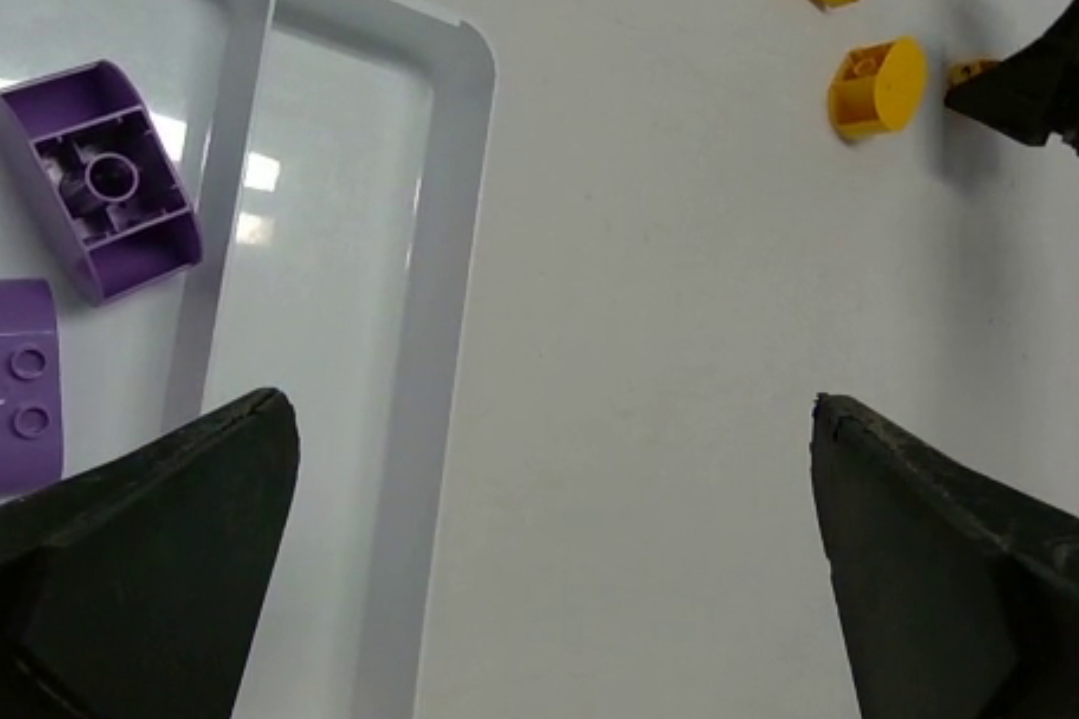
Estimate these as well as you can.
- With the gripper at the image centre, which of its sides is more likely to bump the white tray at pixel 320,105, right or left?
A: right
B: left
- B
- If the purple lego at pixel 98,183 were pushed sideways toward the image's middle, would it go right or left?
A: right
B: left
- A
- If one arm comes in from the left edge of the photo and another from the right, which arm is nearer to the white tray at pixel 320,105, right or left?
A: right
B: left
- B
